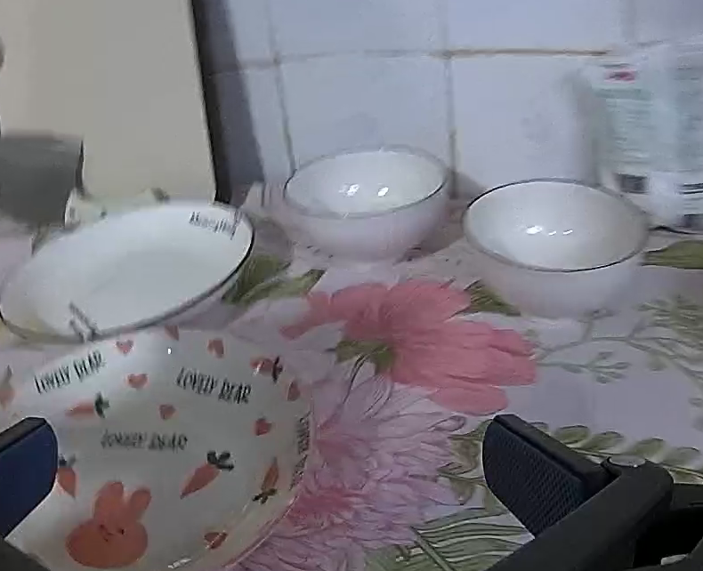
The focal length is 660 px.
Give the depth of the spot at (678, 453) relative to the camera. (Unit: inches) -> The depth is 12.2 inches.
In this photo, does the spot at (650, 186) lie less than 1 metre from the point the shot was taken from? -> yep
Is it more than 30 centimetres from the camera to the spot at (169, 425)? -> yep
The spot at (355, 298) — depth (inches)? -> That's 18.2 inches.
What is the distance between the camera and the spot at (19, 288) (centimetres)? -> Somewhere near 47.9 centimetres.
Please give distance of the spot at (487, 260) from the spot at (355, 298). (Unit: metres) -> It comes to 0.112 metres.
